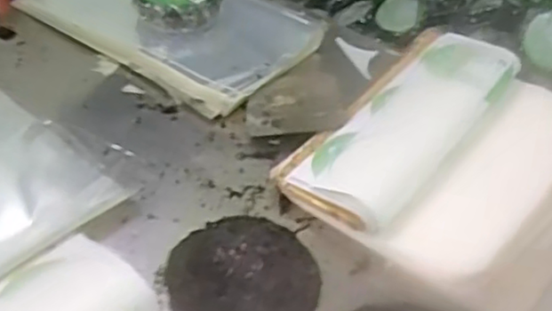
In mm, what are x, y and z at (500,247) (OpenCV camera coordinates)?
(301, 123, 890)

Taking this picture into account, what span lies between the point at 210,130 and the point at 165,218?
0.197 m

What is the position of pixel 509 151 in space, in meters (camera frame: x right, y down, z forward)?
(0.367, -0.006, 1.044)

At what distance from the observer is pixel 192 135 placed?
3.425 ft

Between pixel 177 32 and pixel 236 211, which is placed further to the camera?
pixel 177 32

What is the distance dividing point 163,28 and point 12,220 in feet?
1.445

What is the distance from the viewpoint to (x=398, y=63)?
1171 millimetres

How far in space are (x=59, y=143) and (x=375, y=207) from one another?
0.496 metres

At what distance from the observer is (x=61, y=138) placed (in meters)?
1.014

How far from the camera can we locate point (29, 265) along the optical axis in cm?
79.5

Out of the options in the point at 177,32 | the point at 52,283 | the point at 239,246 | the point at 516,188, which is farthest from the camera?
the point at 177,32

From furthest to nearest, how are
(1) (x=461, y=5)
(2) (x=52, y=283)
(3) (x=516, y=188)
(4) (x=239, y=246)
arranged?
(1) (x=461, y=5) → (3) (x=516, y=188) → (4) (x=239, y=246) → (2) (x=52, y=283)

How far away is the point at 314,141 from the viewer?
100.0 centimetres

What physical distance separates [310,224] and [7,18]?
83.0cm

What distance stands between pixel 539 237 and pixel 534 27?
966 mm

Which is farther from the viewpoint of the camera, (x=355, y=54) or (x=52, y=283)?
(x=355, y=54)

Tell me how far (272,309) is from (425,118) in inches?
15.68

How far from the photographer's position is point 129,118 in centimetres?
106.8

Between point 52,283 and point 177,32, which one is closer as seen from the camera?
point 52,283

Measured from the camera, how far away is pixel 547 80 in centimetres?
169.0

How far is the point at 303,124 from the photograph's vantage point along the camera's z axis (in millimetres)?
1025

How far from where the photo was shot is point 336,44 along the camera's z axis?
1245 millimetres

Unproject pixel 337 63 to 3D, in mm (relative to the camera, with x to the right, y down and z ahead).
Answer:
(118, -177, 1261)
